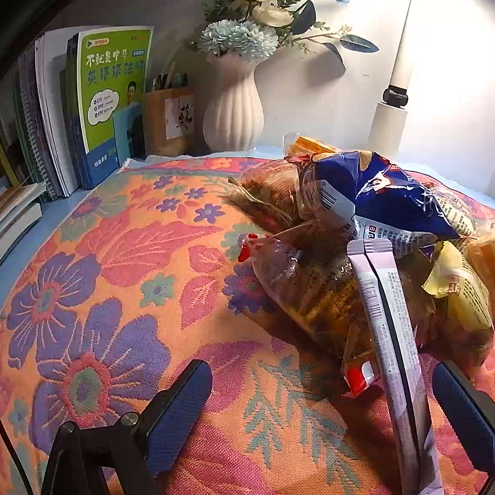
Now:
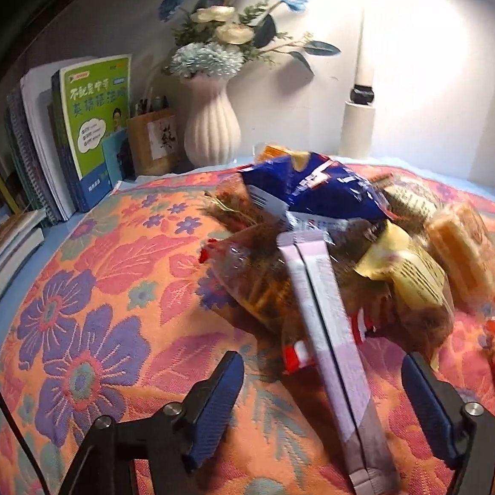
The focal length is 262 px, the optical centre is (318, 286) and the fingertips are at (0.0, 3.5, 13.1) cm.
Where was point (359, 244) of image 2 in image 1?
[413, 257]
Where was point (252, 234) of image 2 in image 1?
[301, 233]
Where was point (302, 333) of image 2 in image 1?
[369, 352]
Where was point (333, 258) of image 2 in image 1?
[398, 272]
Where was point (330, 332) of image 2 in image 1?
[402, 354]
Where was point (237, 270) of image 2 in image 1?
[286, 274]
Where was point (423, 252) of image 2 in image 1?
[473, 271]
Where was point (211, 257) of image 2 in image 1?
[252, 255]
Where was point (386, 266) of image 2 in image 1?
[450, 286]
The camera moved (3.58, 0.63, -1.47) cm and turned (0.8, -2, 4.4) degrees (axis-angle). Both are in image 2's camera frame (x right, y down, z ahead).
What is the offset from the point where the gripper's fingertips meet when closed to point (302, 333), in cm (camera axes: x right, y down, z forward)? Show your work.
Match in image 1: (369, 352)
Lens distortion: small
Corrected for the turn = (369, 352) rotated by (-0.8, 2, -4.4) degrees = (384, 352)
Parallax in x = 384 - 302 = 82 px
Pixels from centre = 384 - 318 = 66 px
Depth = (focal length * move right - pixels from centre * move ahead) / parallax = (262 * 3.58 - 66 * (-1.47)) / 82 = (937.96 - (-97.02)) / 82 = 1034.98 / 82 = 12.6 cm
Right of the camera = (x - centre x) * depth / focal length = (302 - 318) * 12.6 / 262 = -0.8 cm
Down from the camera = (y - centre y) * depth / focal length = (333 - 286) * 12.6 / 262 = 2.3 cm
Offset = (right, down, depth) - fingertips = (-0.8, 2.3, 12.6) - (0.0, 3.5, 13.1) = (-0.8, -1.2, -0.5) cm
If I closed now, would that point be between the fingertips? maybe
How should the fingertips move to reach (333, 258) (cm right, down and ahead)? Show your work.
Match in image 1: (398, 272)
Lens distortion: small
Corrected for the turn = (398, 272) rotated by (-0.8, 2, -4.4) degrees = (407, 269)
Parallax in x = 407 - 333 = 74 px
Pixels from centre = 407 - 318 = 89 px
Depth = (focal length * move right - pixels from centre * move ahead) / parallax = (262 * 3.58 - 89 * (-1.47)) / 74 = (937.96 - (-130.83)) / 74 = 1068.79 / 74 = 14.4 cm
Right of the camera = (x - centre x) * depth / focal length = (333 - 318) * 14.4 / 262 = 0.8 cm
Down from the camera = (y - centre y) * depth / focal length = (258 - 286) * 14.4 / 262 = -1.5 cm
Offset = (right, down, depth) - fingertips = (0.8, -1.5, 14.4) - (0.0, 3.5, 13.1) = (0.8, -5.0, 1.3) cm
If I closed now, would that point be between the fingertips? no
